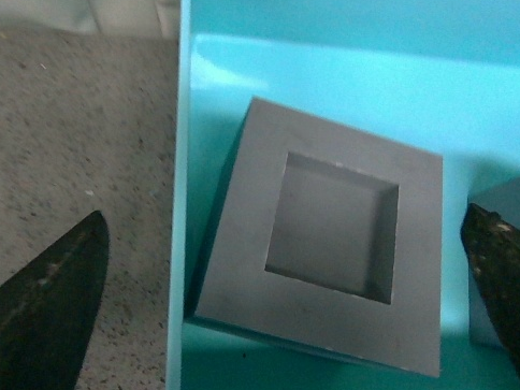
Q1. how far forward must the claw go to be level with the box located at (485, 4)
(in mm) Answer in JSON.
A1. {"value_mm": 206}

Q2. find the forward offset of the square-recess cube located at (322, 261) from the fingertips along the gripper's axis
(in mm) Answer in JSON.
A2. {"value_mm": 41}

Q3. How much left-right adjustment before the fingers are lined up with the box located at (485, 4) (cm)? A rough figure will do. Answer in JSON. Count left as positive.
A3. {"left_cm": -15}

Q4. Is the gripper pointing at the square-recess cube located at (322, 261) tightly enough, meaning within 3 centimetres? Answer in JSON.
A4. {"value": false}

